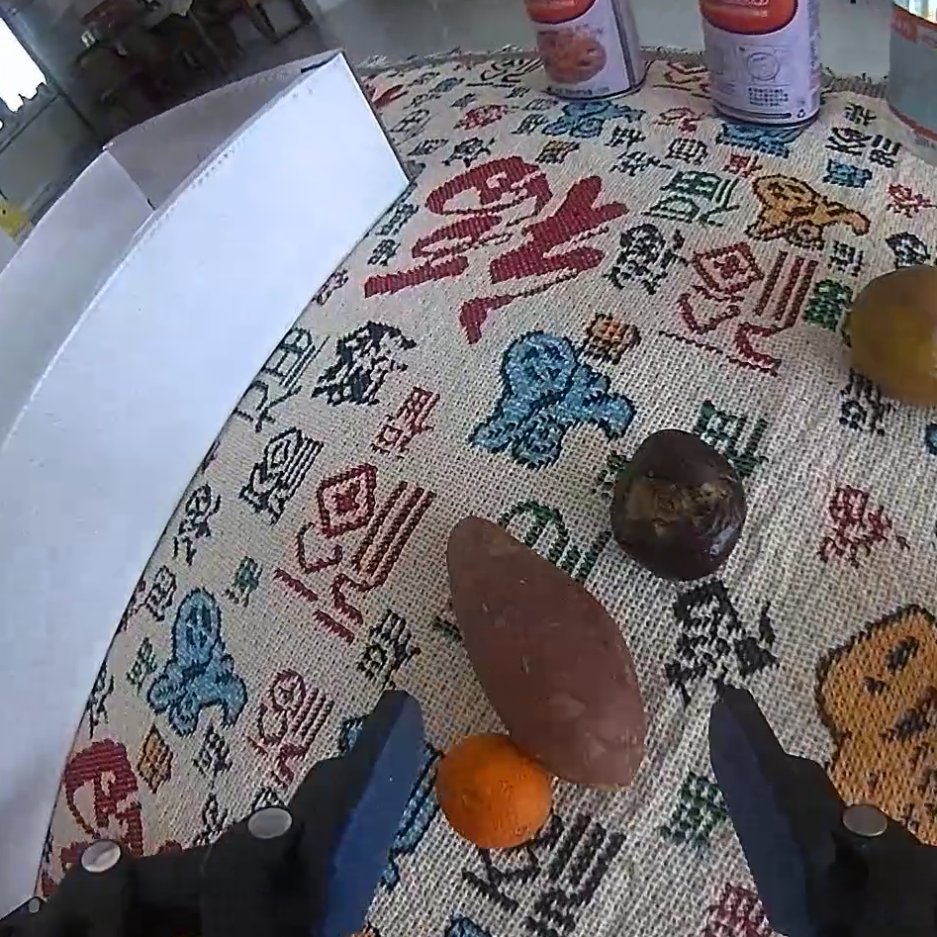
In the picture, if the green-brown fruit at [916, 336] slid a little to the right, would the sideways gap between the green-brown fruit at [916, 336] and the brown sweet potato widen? Yes
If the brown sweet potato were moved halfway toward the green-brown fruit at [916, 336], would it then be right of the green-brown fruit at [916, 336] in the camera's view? No
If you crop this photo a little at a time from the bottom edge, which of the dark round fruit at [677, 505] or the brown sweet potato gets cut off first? The brown sweet potato
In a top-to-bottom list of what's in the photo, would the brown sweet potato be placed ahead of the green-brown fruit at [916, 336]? No
